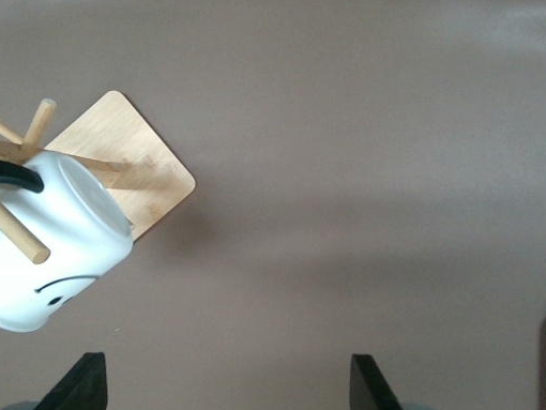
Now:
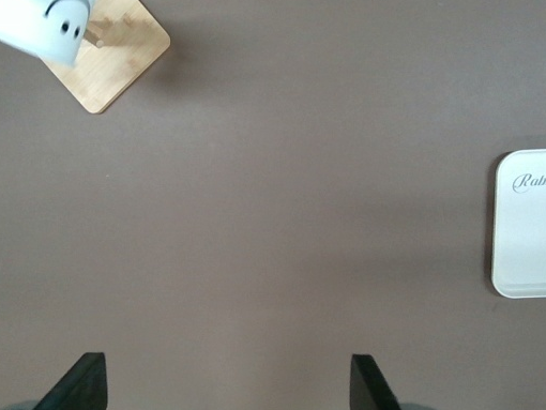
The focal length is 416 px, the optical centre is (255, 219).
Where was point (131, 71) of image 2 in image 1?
[150, 217]
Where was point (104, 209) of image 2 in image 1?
[111, 368]
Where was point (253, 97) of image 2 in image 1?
[286, 247]
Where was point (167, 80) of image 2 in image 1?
[191, 227]
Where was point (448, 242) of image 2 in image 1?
[498, 405]
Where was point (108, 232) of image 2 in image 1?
[115, 395]
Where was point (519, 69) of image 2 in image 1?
out of view
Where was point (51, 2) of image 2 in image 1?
moved
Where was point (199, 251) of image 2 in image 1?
out of view
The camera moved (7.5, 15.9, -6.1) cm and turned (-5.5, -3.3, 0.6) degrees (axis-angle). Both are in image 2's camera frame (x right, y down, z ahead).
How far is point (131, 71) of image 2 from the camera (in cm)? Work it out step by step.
Match in image 1: (150, 217)
Lens distortion: small
Without the rotation = (150, 217) rotated by (5.5, 3.3, -0.6) degrees = (174, 178)
Shift in y = 178 - 71 = 107 px
Pixels from centre = 178 - 219 = -41 px
Depth = (focal length * move down - pixels from centre * move ahead) / shift = (416 * 15.9 - (-41) * (-6.1)) / 107 = (6614.4 - 250.1) / 107 = 6364.3 / 107 = 59.5 cm
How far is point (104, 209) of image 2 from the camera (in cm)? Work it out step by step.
Match in image 1: (111, 368)
Lens distortion: small
Without the rotation = (111, 368) rotated by (5.5, 3.3, -0.6) degrees = (142, 323)
Shift in y = 323 - 209 = 114 px
Pixels from centre = 323 - 219 = 104 px
Depth = (focal length * move down - pixels from centre * move ahead) / shift = (416 * 15.9 - 104 * (-6.1)) / 114 = (6614.4 - (-634.4)) / 114 = 7248.8 / 114 = 63.6 cm
